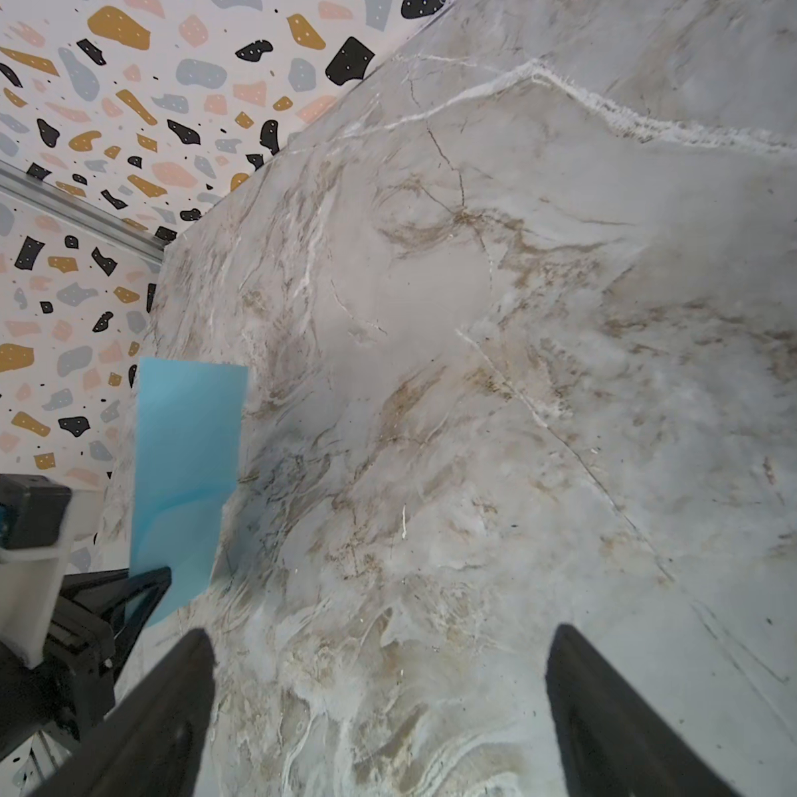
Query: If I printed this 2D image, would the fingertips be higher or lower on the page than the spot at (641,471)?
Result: lower
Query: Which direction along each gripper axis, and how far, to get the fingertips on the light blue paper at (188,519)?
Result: 14.8 centimetres to the left, 15.1 centimetres down and 21.2 centimetres forward
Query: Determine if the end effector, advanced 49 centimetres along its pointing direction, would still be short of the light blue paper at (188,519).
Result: no
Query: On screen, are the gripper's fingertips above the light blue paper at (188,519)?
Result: no
